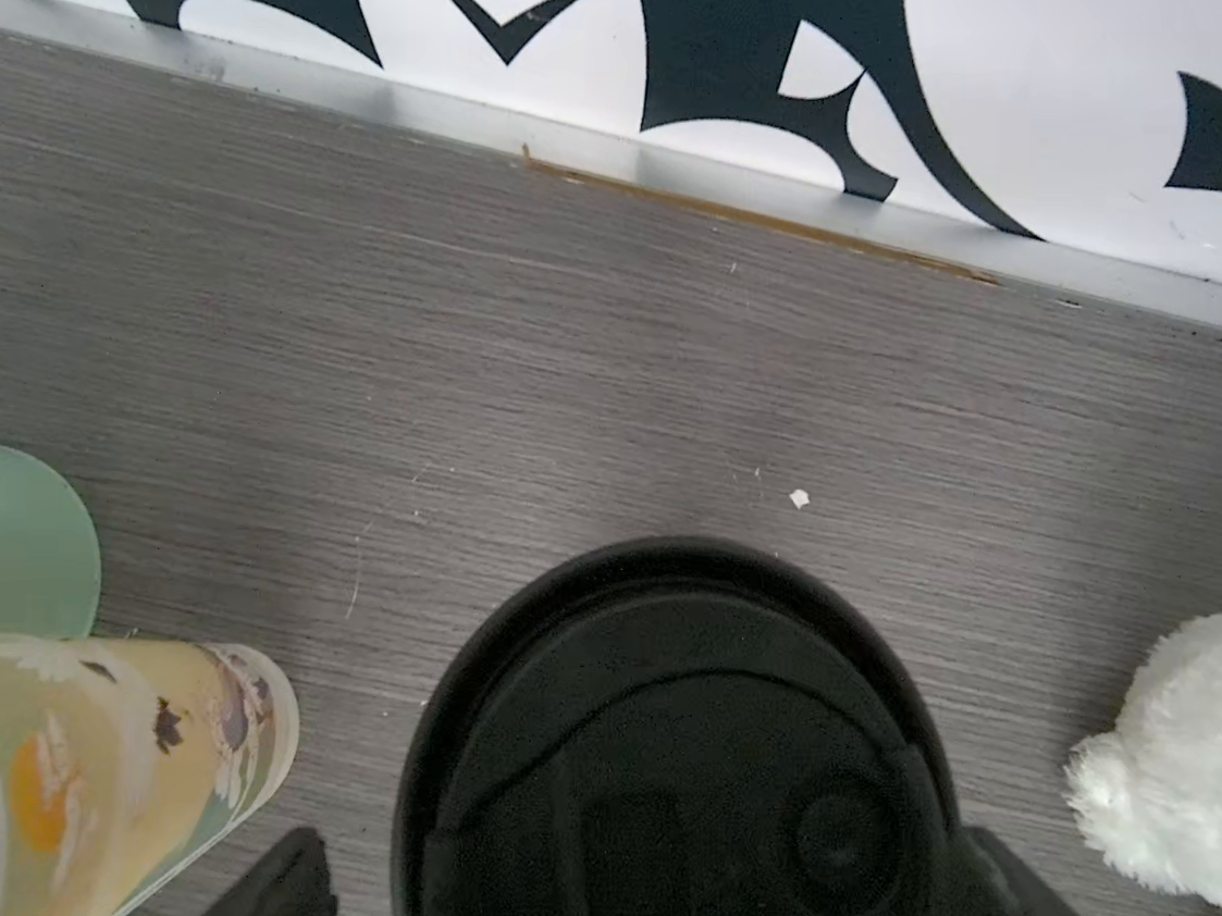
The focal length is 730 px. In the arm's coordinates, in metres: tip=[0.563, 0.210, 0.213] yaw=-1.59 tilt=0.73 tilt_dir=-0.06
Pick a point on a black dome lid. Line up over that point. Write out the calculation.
Black dome lid: pixel (671, 817)
Where the gripper would land: (654, 862)
Error right in the picture ≈ 0.002 m
Error up in the picture ≈ 0.005 m
Picture right, in the arm's axes = (cos(yaw), sin(yaw)) = (cos(-1.59), sin(-1.59)) = (-0.019, -1.000)
Picture up, in the arm's axes = (-sin(yaw), cos(yaw)) = (1.000, -0.019)
Move = error right · picture right + error up · picture up = 0.002 · (-0.019, -1.000) + 0.005 · (1.000, -0.019) = (0.005, -0.002) m
Goal = tip + move = (0.563, 0.210) + (0.005, -0.002) = (0.568, 0.208) m
Length of the move = √(0.005² + (-0.002)²) = 0.005 m
Lined up before the move (within 0.02 m)? 0.005 < 0.02, so yes
